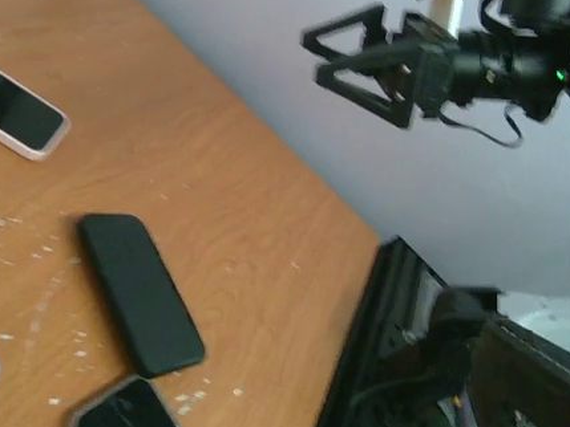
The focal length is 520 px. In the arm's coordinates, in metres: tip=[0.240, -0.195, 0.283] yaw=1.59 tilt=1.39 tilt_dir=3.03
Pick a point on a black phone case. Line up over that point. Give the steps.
Black phone case: pixel (152, 316)
Going straight down, the gripper lands: below the image
Error right in the image ≈ 0.109 m
Error up in the image ≈ 0.207 m
Image right, in the arm's axes = (cos(yaw), sin(yaw)) = (cos(1.59), sin(1.59)) = (-0.019, 1.000)
Image up, in the arm's axes = (-sin(yaw), cos(yaw)) = (-1.000, -0.019)
Move = error right × image right + error up × image up = 0.109 × (-0.019, 1.000) + 0.207 × (-1.000, -0.019) = (-0.209, 0.105) m
New position = tip + move = (0.240, -0.195) + (-0.209, 0.105) = (0.031, -0.090) m
Length of the move = √((-0.209)² + 0.105²) = 0.234 m
Lined up already (within 0.02 m)? 0.234 ≥ 0.02, so no
